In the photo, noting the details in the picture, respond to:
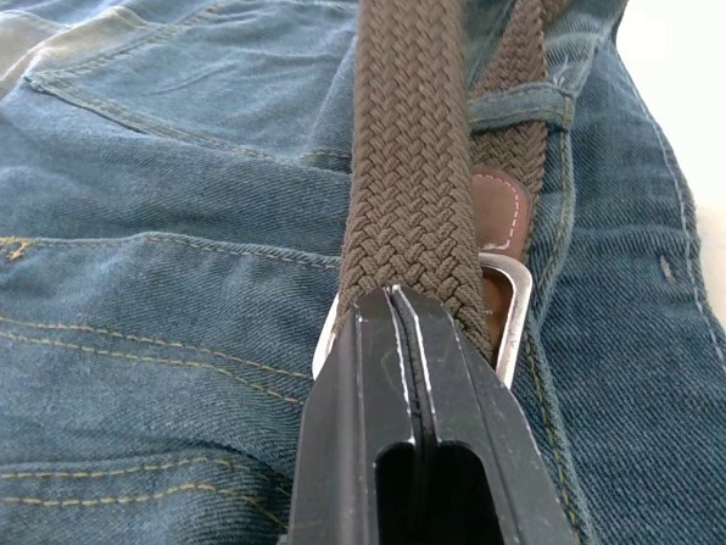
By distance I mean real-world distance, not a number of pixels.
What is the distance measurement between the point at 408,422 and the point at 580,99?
0.140 meters

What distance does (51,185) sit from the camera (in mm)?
168

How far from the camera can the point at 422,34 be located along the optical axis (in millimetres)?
129

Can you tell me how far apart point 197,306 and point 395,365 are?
72mm

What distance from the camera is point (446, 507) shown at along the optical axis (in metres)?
0.062

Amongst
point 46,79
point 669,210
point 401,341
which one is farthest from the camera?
point 46,79

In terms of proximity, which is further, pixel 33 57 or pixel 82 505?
pixel 33 57

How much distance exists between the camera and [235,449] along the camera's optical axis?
96mm

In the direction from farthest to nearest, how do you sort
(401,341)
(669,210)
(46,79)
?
(46,79), (669,210), (401,341)

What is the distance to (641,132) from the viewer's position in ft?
0.489

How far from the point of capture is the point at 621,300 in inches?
4.49

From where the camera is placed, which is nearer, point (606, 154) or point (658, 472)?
point (658, 472)

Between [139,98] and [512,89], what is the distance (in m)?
0.166

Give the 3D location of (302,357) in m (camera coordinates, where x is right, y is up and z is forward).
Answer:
(-0.014, -0.020, 0.110)

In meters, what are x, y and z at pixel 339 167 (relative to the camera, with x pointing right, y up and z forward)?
(-0.008, 0.033, 0.154)

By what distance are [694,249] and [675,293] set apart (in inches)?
0.67

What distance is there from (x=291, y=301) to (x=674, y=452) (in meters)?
0.087

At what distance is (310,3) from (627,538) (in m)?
0.291

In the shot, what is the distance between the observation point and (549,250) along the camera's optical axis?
12.1cm

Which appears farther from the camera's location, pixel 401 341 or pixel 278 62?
pixel 278 62

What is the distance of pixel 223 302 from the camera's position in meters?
0.122

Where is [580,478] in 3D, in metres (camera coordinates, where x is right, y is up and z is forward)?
(0.042, -0.040, 0.092)

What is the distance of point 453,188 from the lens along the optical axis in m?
0.108
